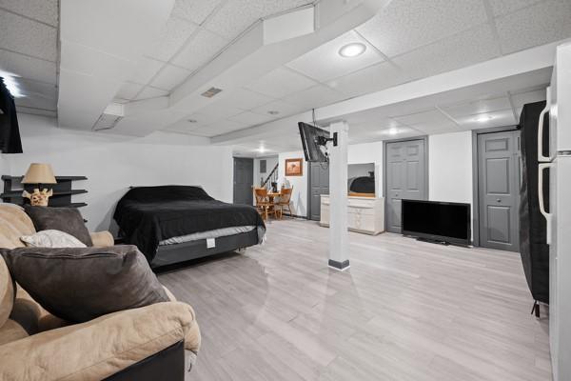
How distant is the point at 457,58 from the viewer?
2.19 metres

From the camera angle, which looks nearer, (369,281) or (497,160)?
(369,281)

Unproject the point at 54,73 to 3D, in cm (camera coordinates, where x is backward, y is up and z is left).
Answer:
(-254, 120, 238)

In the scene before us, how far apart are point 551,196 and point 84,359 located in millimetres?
2376

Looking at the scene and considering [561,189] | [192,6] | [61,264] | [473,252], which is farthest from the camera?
[473,252]

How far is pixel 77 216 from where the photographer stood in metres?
2.40

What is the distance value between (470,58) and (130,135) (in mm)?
5233

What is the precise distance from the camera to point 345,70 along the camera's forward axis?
244 centimetres

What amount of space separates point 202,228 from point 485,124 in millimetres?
4974

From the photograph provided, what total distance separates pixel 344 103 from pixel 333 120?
278mm

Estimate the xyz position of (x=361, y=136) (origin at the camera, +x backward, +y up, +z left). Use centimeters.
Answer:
(-549, 119, -168)

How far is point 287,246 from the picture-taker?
4535 mm

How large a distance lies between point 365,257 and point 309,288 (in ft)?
4.97

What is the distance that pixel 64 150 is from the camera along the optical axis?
427 cm

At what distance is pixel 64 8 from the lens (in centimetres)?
135

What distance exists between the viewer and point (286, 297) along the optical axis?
8.30ft

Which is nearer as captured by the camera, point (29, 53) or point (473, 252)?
point (29, 53)

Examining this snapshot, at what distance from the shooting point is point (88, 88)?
2406 mm

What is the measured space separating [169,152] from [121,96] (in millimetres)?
2350

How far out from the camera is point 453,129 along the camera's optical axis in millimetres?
4688

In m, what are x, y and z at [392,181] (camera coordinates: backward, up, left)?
(-5.83, 0.21, -2.53)

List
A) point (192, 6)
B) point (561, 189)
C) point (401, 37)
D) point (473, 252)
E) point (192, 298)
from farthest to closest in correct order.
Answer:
point (473, 252)
point (192, 298)
point (401, 37)
point (192, 6)
point (561, 189)

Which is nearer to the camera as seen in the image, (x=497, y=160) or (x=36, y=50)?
(x=36, y=50)
